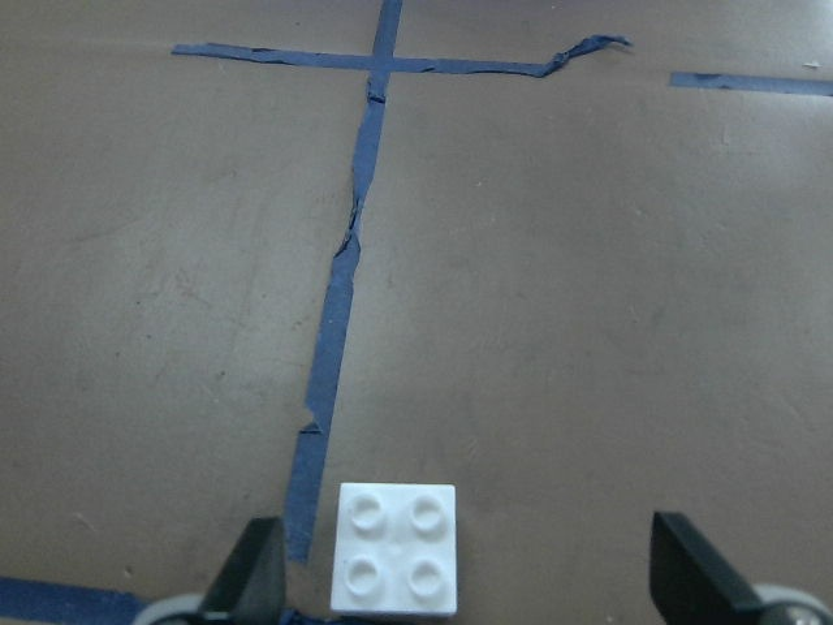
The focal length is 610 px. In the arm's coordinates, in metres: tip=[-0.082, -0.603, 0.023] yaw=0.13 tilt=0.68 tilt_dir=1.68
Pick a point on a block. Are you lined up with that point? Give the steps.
Block: pixel (395, 567)
Spot straight below the gripper: (463, 532)
Gap right in the image ≈ -0.018 m
Gap up in the image ≈ -0.009 m
Image right, in the arm's axes = (cos(yaw), sin(yaw)) = (cos(0.13), sin(0.13)) = (0.992, 0.130)
Image up, in the arm's axes = (-sin(yaw), cos(yaw)) = (-0.130, 0.992)
Move = gap right × image right + gap up × image up = -0.018 × (0.992, 0.130) + (-0.009) × (-0.130, 0.992) = (-0.017, -0.011) m
Target = tip + move = (-0.082, -0.603) + (-0.017, -0.011) = (-0.099, -0.614) m
Distance to move = √((-0.017)² + (-0.011)²) = 0.02025 m
Lined up (within 0.02 m)? 0.02025 ≥ 0.02, so no
